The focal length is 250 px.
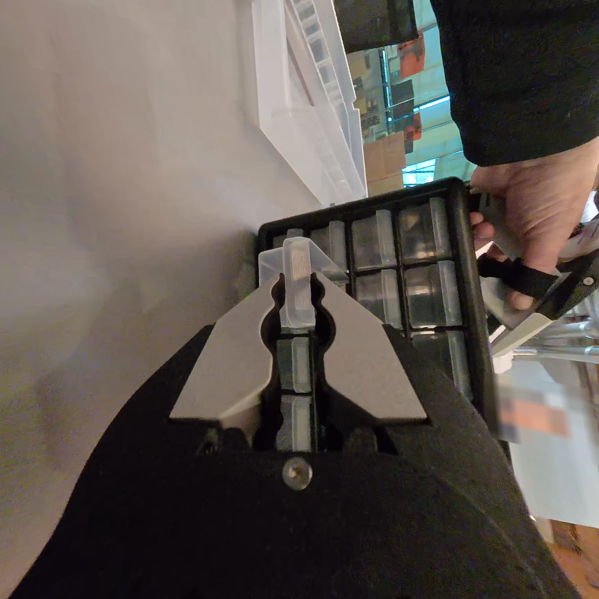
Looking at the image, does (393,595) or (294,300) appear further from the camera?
(294,300)

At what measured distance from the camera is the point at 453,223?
21.6 cm

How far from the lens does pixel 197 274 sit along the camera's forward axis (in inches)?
8.35

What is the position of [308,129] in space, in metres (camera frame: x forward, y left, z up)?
(0.333, -0.012, 0.226)

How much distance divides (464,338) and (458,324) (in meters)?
0.012

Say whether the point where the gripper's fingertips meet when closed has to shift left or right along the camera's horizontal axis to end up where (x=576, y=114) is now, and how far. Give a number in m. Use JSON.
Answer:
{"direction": "right", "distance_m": 0.171}

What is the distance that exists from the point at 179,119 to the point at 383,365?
9.90 inches

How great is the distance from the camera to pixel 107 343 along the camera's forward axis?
144 mm

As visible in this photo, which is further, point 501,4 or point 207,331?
point 501,4

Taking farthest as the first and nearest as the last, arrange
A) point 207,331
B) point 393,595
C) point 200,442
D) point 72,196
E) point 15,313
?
point 72,196, point 15,313, point 207,331, point 200,442, point 393,595

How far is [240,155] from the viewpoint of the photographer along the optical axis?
0.292 metres

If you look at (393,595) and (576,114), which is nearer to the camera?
(393,595)

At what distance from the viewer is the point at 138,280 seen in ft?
0.540

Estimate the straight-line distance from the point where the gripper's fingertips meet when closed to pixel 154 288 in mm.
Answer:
104

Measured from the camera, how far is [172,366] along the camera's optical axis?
0.251ft

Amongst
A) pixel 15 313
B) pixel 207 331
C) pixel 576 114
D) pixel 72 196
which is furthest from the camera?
pixel 576 114

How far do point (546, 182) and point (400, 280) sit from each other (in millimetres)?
124

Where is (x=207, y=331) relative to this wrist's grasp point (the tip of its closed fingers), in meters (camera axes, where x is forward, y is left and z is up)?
(-0.062, 0.034, -0.026)

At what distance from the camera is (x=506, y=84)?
0.495 ft

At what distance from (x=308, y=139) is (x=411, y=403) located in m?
0.384

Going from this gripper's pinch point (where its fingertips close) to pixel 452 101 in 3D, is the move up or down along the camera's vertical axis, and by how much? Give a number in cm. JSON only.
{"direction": "up", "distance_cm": 12.9}

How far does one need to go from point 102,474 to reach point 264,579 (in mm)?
39

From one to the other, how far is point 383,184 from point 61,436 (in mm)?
3716

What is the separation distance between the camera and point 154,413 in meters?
0.064

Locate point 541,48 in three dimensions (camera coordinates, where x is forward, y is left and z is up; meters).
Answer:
(0.134, -0.129, 0.133)

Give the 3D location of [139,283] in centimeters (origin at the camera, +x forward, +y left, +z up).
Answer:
(16.5, 10.5, 1.1)

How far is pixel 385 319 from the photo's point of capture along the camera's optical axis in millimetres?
227
